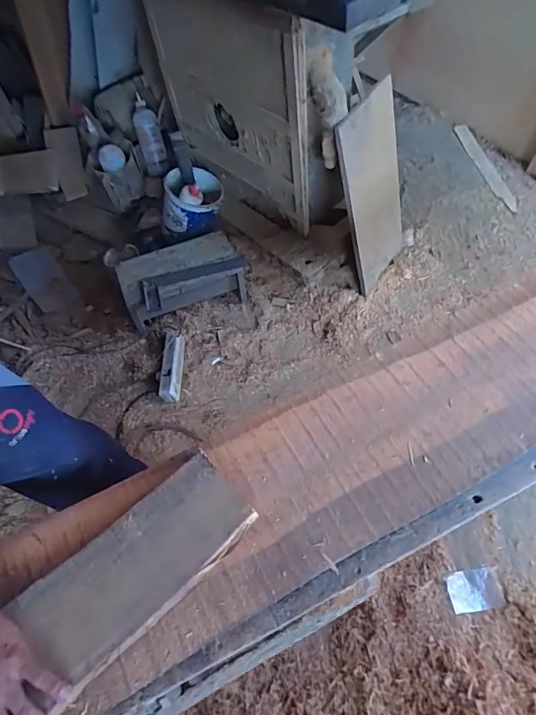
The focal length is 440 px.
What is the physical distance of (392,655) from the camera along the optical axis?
87.5cm

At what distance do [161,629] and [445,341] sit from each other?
1.932 feet

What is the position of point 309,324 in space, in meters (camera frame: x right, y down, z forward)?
(0.134, -0.106, 1.409)

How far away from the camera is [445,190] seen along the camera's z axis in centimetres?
172.2

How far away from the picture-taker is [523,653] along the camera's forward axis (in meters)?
0.87

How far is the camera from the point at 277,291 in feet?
4.90

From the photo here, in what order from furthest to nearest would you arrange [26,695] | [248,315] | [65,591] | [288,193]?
[248,315] → [288,193] → [65,591] → [26,695]

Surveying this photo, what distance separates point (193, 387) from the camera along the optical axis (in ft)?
4.34

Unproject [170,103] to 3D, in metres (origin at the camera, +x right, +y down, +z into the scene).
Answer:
(-0.391, -1.015, 1.742)

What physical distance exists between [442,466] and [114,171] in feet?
5.25

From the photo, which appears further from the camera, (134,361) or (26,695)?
(134,361)

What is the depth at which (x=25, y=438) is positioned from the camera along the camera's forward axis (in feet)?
1.99

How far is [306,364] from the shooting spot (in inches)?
52.05

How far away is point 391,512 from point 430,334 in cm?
30.7

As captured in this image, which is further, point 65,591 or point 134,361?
point 134,361

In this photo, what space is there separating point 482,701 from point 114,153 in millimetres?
1929

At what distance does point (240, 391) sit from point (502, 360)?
0.76 meters

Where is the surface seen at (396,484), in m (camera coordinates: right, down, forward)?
(0.178, 0.176, 0.606)

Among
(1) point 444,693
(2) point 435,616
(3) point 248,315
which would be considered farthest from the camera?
(3) point 248,315

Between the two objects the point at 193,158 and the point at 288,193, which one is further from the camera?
the point at 193,158

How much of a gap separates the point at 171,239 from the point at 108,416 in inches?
26.41

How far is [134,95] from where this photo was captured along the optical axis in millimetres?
1903

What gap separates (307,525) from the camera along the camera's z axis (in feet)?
1.91
